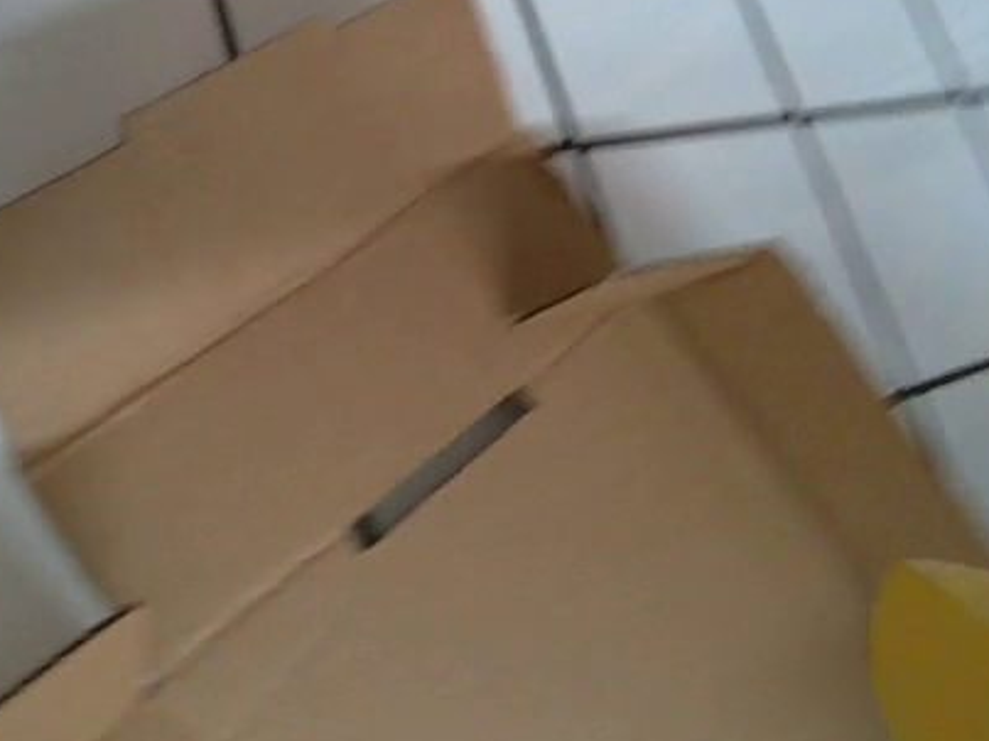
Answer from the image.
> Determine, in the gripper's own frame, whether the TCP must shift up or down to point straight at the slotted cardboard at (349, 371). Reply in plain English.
Move the gripper down.
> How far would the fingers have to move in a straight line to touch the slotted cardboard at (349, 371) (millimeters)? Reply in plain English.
It measures 146 millimeters.
